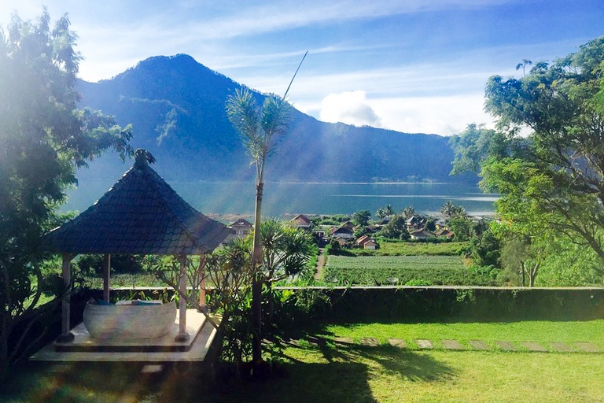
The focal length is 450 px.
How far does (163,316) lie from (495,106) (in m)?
13.2

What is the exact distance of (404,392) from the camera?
674cm

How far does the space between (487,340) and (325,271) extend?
108 ft

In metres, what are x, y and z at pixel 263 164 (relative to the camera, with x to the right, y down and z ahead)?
(-0.65, -0.61, 7.54)

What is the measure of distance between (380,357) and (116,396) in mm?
4514

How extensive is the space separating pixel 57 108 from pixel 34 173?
2.11m

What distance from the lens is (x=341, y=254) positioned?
58.5 metres

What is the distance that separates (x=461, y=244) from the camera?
2419 inches

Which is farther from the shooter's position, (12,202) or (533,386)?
(12,202)

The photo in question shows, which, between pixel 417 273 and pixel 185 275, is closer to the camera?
pixel 185 275

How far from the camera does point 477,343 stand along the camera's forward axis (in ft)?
29.6

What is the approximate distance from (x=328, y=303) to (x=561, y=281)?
11.0 metres

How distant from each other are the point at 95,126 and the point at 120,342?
27.9 ft

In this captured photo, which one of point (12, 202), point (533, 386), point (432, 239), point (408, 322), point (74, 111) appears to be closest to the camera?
point (533, 386)

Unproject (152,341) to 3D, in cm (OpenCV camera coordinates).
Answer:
(-256, 239, 769)

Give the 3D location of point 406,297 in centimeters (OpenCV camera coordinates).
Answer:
(265, 243, 1133)

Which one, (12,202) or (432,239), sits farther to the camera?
(432,239)

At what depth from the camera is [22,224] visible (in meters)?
8.71

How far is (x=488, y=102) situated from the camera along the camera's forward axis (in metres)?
16.0

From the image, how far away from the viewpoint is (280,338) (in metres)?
9.48

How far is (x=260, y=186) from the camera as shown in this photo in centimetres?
747

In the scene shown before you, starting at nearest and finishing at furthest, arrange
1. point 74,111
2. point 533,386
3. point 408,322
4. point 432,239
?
point 533,386 < point 408,322 < point 74,111 < point 432,239

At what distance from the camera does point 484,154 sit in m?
17.9
